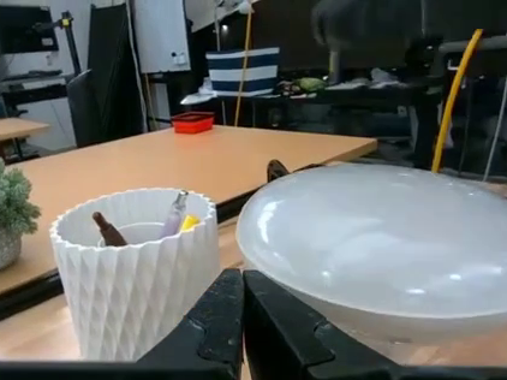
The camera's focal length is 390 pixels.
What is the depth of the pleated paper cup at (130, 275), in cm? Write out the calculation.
Actual size ~ 11.3 cm
Endpoints: (64, 291), (217, 255)
Size in the image = sqrt((217 - 64)**2 + (291 - 255)**2) = 157 px
Distance = focal length * actual size / size in the image = 390 * 11.3 / 157 = 28.1 cm
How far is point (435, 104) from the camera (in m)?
1.81
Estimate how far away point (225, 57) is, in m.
2.28
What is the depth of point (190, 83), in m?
3.92
